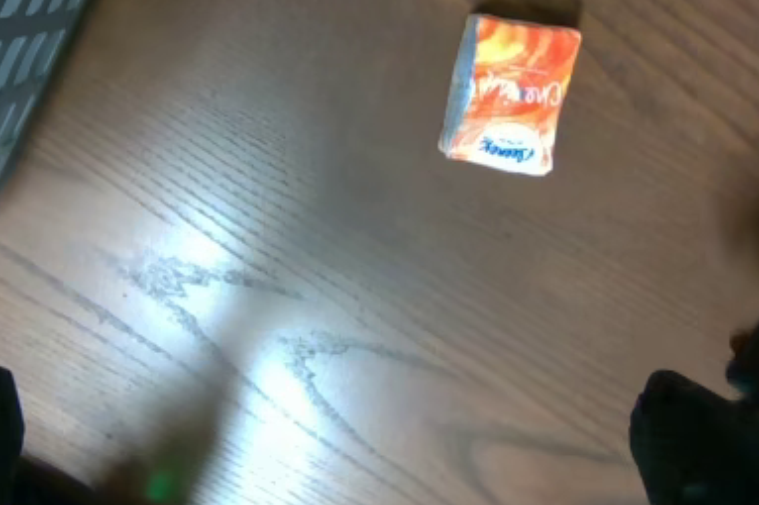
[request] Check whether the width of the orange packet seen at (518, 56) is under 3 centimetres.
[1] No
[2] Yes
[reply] 1
